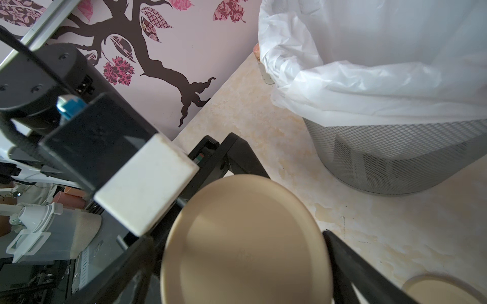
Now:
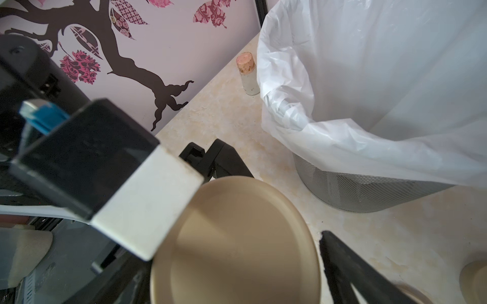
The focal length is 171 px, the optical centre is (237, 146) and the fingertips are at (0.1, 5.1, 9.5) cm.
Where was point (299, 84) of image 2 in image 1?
[300, 42]
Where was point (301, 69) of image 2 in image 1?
[302, 29]
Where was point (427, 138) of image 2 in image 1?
[432, 64]
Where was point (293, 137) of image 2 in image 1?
[291, 93]
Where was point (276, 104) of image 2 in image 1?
[273, 62]
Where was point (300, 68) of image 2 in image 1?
[301, 28]
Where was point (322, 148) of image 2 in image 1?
[316, 96]
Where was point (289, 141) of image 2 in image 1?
[290, 103]
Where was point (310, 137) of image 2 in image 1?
[304, 86]
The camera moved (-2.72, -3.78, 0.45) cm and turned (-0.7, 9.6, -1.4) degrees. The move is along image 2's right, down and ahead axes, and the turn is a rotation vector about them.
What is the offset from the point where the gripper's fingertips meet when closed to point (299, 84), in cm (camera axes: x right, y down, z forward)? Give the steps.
Match in image 1: (300, 42)
Lens distortion: small, but non-square pixels can throw off triangulation
Depth by eye ≈ 16.9 cm
Right of the camera ≈ 6.2 cm
Down from the camera ≈ -5.7 cm
From the fingertips = (right, down, depth) - fingertips = (6.2, -5.7, 16.9) - (0.1, 5.1, 9.5) = (6.1, -10.8, 7.4) cm
Is that point where the fingertips would close? no
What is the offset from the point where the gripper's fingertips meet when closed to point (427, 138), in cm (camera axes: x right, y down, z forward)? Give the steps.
Match in image 1: (432, 64)
Lens distortion: small
Without the rotation = (432, 64) rotated by (0.7, -9.6, 1.4) degrees = (379, 78)
Parallax in y = 78 - 138 = -60 px
Pixels from centre = 78 - 146 = -68 px
Depth = (focal length × move down - pixels from centre × move ahead) / parallax = (171 × (-3.78) - (-68) × 0.45) / (-60) = (-646.38 - (-30.6)) / (-60) = -615.78 / (-60) = 10.3 cm
Right of the camera = (x - centre x) × depth / focal length = (427 - 237) × 10.3 / 171 = 11.4 cm
Down from the camera = (y - centre y) × depth / focal length = (138 - 146) × 10.3 / 171 = -0.5 cm
From the fingertips = (right, down, depth) - fingertips = (11.4, -0.5, 10.3) - (0.1, 5.1, 9.5) = (11.3, -5.6, 0.8) cm
Is that point where the fingertips would close? no
